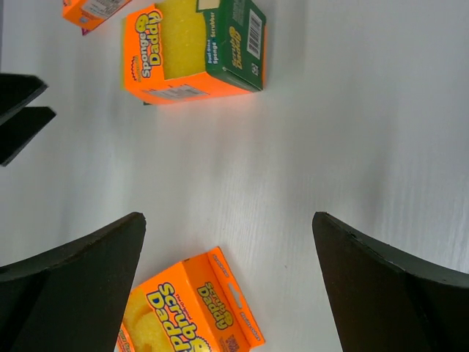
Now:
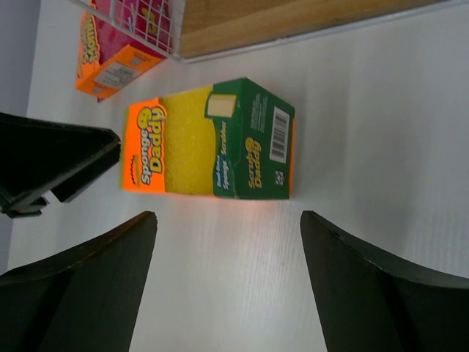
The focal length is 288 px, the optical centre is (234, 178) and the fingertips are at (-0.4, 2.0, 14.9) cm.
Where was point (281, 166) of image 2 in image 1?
[256, 60]
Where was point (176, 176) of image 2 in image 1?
[173, 65]
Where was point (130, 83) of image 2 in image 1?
[115, 13]
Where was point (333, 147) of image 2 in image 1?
[296, 44]
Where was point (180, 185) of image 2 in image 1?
[177, 72]
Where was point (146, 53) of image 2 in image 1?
out of view
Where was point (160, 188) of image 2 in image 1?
[160, 77]
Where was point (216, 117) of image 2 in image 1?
[206, 10]
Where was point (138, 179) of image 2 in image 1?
[139, 75]
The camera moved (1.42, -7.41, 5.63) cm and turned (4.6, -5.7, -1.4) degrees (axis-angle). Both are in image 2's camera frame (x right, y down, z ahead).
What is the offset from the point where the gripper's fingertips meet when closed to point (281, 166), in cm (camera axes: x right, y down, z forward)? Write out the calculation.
In image 1: (256, 60)
Lens distortion: small
With the camera's turn undone = (256, 60) rotated by (-4.6, 5.7, 1.4) degrees = (287, 86)
Parallax in y = 86 - 166 = -80 px
Pixels from centre = 86 - 178 = -92 px
Depth = (focal length * move down - pixels from centre * move ahead) / parallax = (288 * (-7.41) - (-92) * 5.63) / (-80) = (-2134.08 - (-517.96)) / (-80) = -1616.12 / (-80) = 20.2 cm
Right of the camera = (x - centre x) * depth / focal length = (281 - 234) * 20.2 / 288 = 3.3 cm
Down from the camera = (y - centre y) * depth / focal length = (166 - 178) * 20.2 / 288 = -0.8 cm
From the fingertips = (right, down, depth) - fingertips = (3.3, -0.8, 20.2) - (-0.4, 2.0, 14.9) = (3.7, -2.8, 5.3) cm
Is that point where the fingertips would close? no
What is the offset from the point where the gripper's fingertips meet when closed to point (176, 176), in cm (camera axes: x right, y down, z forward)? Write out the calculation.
In image 1: (173, 65)
Lens distortion: small
With the camera's turn undone = (173, 65) rotated by (-4.6, 5.7, 1.4) degrees = (206, 91)
Parallax in y = 91 - 176 = -85 px
Pixels from centre = 91 - 178 = -87 px
Depth = (focal length * move down - pixels from centre * move ahead) / parallax = (288 * (-7.41) - (-87) * 5.63) / (-85) = (-2134.08 - (-489.81)) / (-85) = -1644.27 / (-85) = 19.3 cm
Right of the camera = (x - centre x) * depth / focal length = (176 - 234) * 19.3 / 288 = -3.9 cm
Down from the camera = (y - centre y) * depth / focal length = (176 - 178) * 19.3 / 288 = -0.1 cm
From the fingertips = (right, down, depth) - fingertips = (-3.9, -0.1, 19.3) - (-0.4, 2.0, 14.9) = (-3.5, -2.1, 4.4) cm
Is that point where the fingertips would close? no
